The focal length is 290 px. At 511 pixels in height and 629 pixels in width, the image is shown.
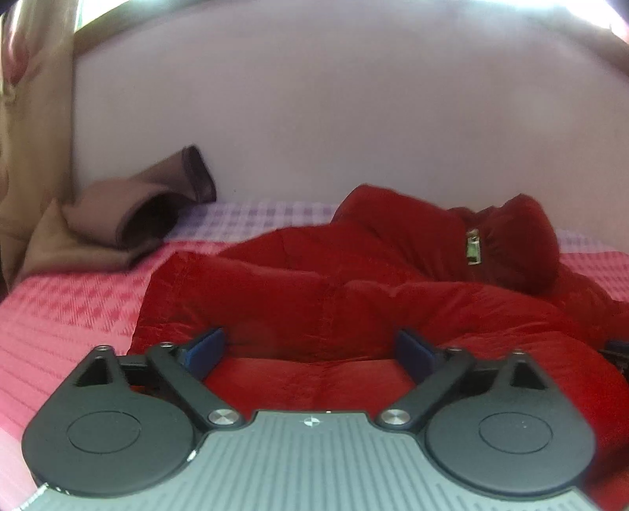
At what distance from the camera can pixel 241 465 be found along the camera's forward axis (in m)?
0.044

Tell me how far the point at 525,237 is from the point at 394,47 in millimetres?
282

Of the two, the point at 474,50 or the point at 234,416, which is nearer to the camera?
the point at 234,416

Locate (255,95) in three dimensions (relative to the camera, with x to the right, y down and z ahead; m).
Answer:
(-0.086, -0.234, 0.355)

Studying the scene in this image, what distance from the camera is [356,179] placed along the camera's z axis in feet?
1.274

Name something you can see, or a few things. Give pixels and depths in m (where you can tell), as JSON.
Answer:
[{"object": "plain wall", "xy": [334, 110], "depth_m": 0.348}, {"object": "brown folded cloth", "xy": [130, 220], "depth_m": 0.300}, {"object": "curtain", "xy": [32, 118]}, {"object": "large red puffy jacket", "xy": [354, 299]}]

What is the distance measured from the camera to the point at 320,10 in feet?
0.923

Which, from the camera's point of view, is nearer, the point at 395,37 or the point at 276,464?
the point at 276,464

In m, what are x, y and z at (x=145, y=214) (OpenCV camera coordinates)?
(-0.219, -0.061, 0.324)

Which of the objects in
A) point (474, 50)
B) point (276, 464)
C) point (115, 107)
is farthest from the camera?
point (115, 107)

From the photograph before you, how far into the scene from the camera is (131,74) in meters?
0.349

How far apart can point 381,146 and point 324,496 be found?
38.4 centimetres

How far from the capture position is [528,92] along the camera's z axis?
26.9 centimetres

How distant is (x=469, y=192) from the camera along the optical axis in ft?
1.184

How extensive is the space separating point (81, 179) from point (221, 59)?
379 millimetres

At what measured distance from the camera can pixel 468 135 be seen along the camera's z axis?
0.323 meters

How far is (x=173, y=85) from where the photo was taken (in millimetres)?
362

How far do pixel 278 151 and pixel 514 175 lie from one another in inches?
13.29
